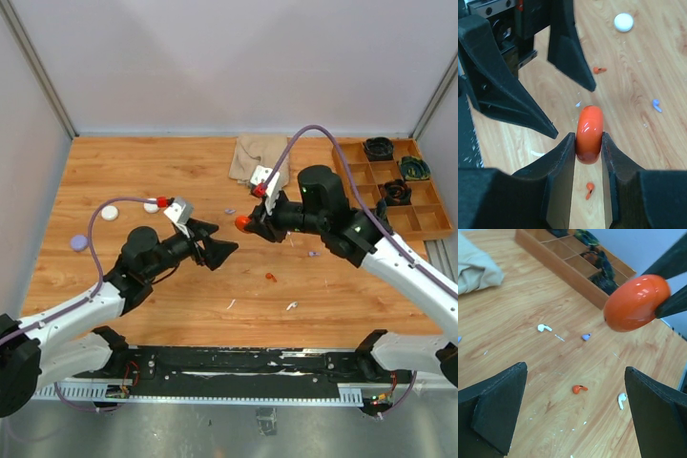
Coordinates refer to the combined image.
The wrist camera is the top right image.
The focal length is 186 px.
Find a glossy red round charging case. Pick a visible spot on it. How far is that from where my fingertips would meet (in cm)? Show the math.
Where the fingertips would meet: at (588, 137), depth ≈ 14.9 cm
Glossy red round charging case: at (589, 125), depth ≈ 13.8 cm
Forward = object depth − fingertip depth = 13.8 − 14.9 = -1.1 cm
Right of the fingertips ≈ 0.1 cm
Down from the fingertips ≈ -1.1 cm
Straight-line distance = √(forward² + right² + down²) = √((-1.1)² + 0.1² + (-1.1)²) = 1.6 cm
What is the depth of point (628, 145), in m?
0.41
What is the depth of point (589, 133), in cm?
13.5
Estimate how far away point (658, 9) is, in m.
0.52
